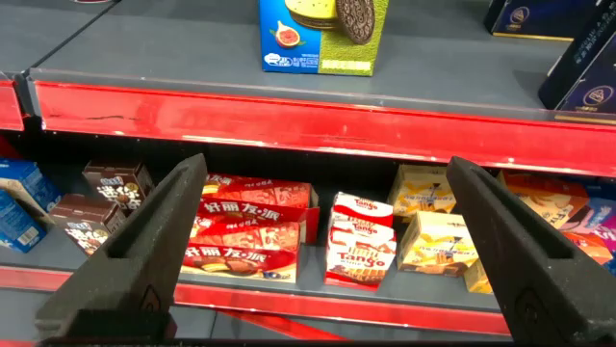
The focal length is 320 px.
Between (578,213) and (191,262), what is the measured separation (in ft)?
2.200

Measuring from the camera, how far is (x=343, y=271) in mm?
520

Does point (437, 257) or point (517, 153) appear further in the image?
point (437, 257)

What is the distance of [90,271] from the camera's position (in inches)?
2.82

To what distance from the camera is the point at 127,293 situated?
68 mm

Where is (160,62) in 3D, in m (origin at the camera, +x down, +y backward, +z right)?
(-0.092, -0.272, -0.124)

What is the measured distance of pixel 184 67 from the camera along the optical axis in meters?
0.267

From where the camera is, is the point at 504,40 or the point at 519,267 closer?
the point at 519,267

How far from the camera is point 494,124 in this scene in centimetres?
24.7

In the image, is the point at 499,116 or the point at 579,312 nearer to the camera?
the point at 579,312

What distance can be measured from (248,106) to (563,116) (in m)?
0.244

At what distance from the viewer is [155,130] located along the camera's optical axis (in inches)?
10.33

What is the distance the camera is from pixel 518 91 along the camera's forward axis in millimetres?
270

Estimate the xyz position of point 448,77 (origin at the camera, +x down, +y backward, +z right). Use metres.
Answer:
(-0.081, -0.279, 0.126)

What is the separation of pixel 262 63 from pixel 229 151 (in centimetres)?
43.7

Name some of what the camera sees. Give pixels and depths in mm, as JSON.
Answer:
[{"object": "blue-green cookie box", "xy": [322, 35], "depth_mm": 247}]

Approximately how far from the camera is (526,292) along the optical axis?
0.080 metres

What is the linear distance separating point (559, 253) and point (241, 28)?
1.054 ft
